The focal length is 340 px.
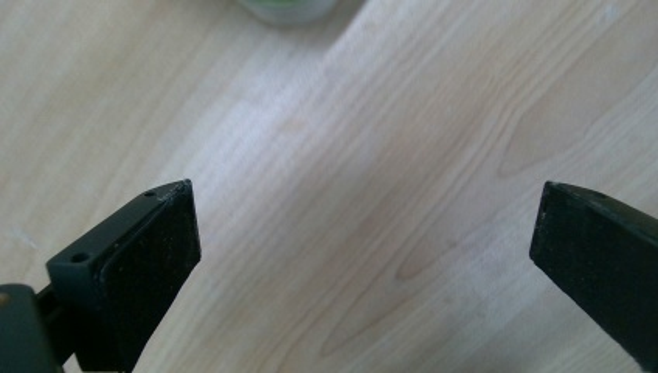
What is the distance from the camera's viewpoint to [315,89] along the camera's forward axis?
5.30 inches

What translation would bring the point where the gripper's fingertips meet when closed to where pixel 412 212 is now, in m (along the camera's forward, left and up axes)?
(0.025, -0.024, -0.003)

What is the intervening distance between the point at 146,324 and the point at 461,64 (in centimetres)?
13.0

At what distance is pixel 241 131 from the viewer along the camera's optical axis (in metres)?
0.140

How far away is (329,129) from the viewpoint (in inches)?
5.38

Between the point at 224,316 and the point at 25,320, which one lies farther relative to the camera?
the point at 224,316

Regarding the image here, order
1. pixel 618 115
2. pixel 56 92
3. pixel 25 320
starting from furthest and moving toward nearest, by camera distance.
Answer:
pixel 56 92, pixel 618 115, pixel 25 320

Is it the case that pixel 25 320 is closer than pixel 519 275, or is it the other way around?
pixel 25 320

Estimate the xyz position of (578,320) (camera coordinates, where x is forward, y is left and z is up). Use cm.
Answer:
(13.9, -10.3, -5.6)

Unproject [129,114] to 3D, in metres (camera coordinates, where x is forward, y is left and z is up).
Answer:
(0.145, 0.086, 0.031)

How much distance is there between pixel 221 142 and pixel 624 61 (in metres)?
0.158

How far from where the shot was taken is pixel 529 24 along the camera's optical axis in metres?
0.124

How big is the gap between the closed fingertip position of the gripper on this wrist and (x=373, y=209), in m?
0.028

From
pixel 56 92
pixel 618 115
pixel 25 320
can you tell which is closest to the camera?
pixel 25 320

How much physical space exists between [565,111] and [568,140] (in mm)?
11

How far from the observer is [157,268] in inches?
2.80

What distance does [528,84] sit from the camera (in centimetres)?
12.7

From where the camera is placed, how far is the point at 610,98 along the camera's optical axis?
0.125 m

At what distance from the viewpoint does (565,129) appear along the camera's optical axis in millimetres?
128

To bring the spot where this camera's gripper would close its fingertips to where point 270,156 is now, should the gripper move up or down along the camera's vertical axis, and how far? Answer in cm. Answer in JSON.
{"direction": "up", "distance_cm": 2.0}

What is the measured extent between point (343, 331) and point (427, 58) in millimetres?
120

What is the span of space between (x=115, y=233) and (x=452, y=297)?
0.418ft

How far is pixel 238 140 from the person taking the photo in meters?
0.141

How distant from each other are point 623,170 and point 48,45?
24.0cm

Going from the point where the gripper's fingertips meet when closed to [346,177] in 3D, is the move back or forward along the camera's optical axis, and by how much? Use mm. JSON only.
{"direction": "forward", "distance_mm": 25}

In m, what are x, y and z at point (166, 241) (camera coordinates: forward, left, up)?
(0.074, 0.036, -0.012)
